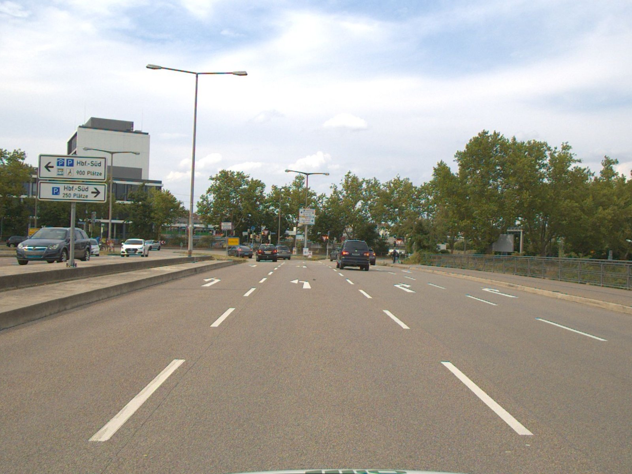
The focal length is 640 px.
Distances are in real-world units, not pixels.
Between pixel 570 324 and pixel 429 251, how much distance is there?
46.8m

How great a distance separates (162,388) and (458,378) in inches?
127

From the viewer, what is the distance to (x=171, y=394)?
20.2 ft

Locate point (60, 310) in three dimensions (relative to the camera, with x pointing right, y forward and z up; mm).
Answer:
(-4915, 12336, -1343)

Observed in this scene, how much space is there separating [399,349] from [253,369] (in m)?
2.33

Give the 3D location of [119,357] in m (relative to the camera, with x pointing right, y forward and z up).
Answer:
(-2.43, 7.90, -1.41)

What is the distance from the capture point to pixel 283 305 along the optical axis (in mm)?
14396

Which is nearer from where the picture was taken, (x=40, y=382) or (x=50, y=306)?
(x=40, y=382)

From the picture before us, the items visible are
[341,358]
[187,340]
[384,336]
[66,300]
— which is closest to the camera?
[341,358]

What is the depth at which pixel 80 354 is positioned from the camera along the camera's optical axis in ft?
26.5

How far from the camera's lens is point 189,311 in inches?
505

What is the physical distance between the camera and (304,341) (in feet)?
30.4

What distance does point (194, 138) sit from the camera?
36253 millimetres

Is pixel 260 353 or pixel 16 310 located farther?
pixel 16 310

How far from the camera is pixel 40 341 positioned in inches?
355

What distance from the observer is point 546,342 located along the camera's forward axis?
10.2m

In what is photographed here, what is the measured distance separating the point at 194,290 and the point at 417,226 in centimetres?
5132

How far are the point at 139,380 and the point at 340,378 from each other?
2.13m

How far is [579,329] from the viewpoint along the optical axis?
39.7 ft

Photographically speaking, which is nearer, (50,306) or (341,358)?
(341,358)

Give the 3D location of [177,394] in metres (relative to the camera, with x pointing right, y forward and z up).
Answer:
(-1.34, 6.17, -1.44)

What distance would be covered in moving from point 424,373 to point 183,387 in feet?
9.03

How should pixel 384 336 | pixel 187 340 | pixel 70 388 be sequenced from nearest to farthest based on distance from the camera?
pixel 70 388, pixel 187 340, pixel 384 336
